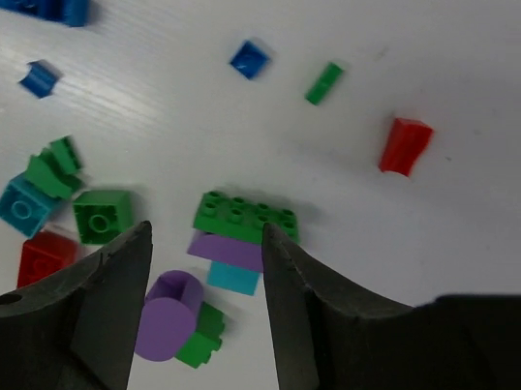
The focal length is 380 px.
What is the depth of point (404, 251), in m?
0.250
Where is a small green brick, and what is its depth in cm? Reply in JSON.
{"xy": [199, 341], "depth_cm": 26.5}
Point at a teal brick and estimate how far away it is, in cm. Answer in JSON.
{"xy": [22, 207], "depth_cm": 25.4}
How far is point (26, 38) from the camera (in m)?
0.227
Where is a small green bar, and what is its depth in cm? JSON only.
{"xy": [324, 82], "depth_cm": 20.7}
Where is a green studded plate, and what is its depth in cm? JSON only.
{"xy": [245, 215], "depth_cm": 23.6}
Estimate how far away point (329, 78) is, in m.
0.206
